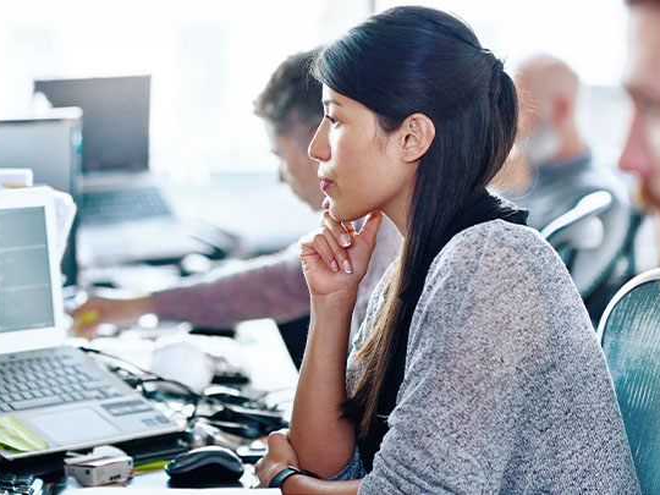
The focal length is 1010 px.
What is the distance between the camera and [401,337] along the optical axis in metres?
1.33

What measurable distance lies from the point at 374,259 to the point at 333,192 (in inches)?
20.1

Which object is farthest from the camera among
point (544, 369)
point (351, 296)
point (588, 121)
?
point (588, 121)

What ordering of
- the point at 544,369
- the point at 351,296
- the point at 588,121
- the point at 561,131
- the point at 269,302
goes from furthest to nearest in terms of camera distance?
the point at 588,121 → the point at 561,131 → the point at 269,302 → the point at 351,296 → the point at 544,369

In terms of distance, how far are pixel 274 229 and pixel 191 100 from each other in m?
0.73

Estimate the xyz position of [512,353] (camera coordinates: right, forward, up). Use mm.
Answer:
(203, 1127, -118)

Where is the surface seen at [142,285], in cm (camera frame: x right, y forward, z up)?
(-52, 275, -10)

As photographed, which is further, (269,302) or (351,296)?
(269,302)

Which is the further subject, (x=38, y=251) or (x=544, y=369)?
(x=38, y=251)

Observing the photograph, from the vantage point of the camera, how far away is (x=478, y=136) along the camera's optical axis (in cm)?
131

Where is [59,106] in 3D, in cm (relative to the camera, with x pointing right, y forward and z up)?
(-79, 292, 41)

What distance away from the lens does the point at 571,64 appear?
394 centimetres

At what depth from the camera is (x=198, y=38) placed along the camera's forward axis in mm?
3980

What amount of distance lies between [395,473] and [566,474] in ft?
0.70

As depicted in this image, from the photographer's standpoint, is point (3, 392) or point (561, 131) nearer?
point (3, 392)

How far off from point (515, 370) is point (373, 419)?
319 mm

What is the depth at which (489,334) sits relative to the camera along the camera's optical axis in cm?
112

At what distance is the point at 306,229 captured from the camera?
361cm

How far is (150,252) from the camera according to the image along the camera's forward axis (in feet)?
9.98

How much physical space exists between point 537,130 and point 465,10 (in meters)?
0.64

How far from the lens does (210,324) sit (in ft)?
7.56

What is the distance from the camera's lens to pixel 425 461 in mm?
1100

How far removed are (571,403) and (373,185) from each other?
15.0 inches
